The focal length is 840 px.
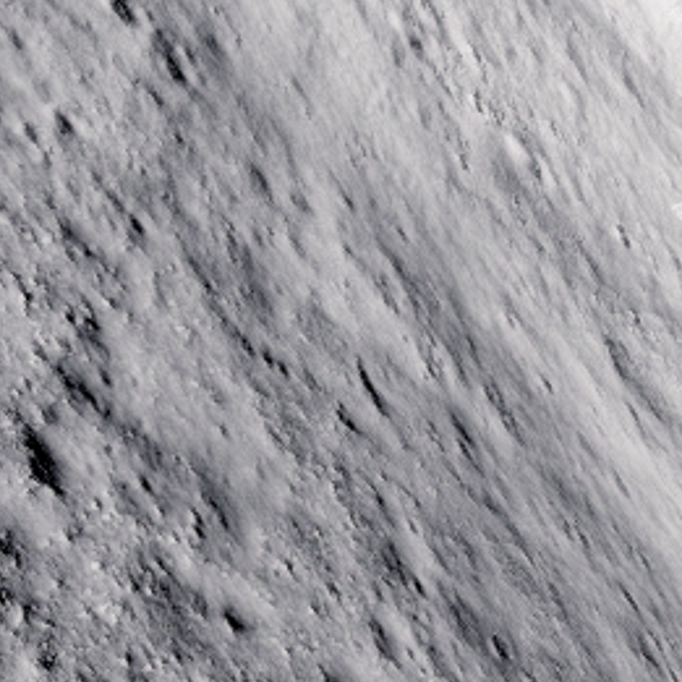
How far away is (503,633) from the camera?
10.5 metres

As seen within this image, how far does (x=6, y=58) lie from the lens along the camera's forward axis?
11185 mm

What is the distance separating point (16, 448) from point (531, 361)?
12.0 m

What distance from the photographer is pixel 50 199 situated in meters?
9.97

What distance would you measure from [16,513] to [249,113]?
32.0ft

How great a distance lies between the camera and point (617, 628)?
41.3 feet

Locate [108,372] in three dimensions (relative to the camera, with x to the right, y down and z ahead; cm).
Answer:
(-246, 37, 875)

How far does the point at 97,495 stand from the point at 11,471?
0.83 metres

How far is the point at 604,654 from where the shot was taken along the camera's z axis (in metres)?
11.8

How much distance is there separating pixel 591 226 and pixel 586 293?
3740 millimetres

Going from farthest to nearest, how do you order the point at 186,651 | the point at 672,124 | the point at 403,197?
the point at 672,124
the point at 403,197
the point at 186,651

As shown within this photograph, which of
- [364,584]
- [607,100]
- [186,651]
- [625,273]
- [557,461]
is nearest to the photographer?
[186,651]

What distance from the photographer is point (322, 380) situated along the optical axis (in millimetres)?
11525

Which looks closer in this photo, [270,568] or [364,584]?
[270,568]

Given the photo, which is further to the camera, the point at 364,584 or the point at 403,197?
the point at 403,197

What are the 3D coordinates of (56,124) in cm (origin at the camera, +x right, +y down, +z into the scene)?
(-363, -263, 1107)

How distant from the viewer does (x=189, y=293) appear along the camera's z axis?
10.7 m

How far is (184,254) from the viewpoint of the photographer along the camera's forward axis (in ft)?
36.7

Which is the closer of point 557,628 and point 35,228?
point 35,228

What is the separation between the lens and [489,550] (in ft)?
38.1

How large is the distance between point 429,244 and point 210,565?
10.6 meters

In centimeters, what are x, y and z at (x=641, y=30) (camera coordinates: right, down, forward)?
(1227, -1233, 3854)

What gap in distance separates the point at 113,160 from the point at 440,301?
6769mm
